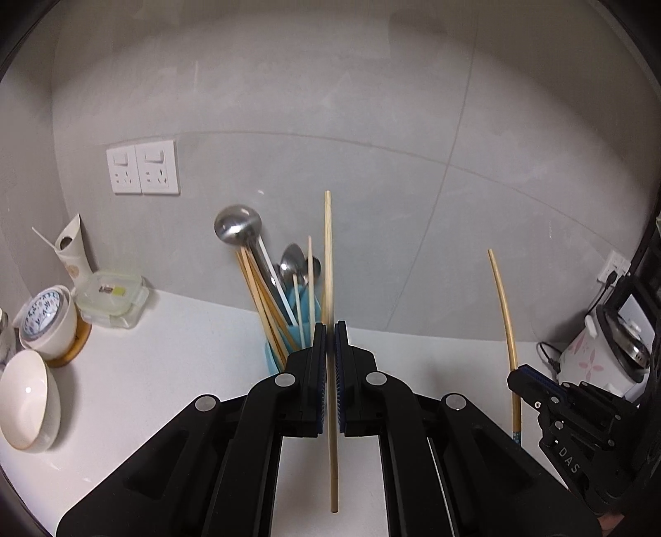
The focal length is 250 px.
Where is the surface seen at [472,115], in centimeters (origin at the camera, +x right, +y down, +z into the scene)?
(18.3, -19.8, 23.9)

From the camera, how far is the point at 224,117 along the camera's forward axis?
0.886 ft

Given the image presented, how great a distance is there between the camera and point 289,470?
0.271 m

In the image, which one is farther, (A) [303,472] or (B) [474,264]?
(B) [474,264]

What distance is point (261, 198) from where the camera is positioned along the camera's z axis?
1.118 feet

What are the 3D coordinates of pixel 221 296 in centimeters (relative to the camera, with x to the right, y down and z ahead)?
(-21.0, 5.0, 47.2)

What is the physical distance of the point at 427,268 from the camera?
390 millimetres

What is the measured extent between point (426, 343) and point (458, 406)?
0.462m

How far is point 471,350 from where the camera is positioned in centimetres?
47.3

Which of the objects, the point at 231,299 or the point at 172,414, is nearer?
the point at 172,414

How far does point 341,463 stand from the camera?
287 millimetres

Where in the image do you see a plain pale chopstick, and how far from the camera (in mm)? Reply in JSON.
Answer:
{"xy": [329, 256], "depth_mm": 148}

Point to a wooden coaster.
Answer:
(72, 352)

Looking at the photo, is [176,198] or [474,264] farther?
[474,264]

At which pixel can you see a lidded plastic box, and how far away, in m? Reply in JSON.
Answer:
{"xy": [112, 298], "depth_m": 0.370}

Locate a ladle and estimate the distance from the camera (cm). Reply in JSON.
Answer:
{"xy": [238, 223], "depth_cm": 30.7}

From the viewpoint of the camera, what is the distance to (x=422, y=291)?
42.1 cm

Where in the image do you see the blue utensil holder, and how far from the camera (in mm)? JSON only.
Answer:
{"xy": [304, 308], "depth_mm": 380}

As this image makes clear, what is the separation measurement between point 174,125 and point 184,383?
0.404 meters

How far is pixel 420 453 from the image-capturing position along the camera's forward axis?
0.155ft

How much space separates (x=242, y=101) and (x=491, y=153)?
333 mm

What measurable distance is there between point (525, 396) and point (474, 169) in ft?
0.925
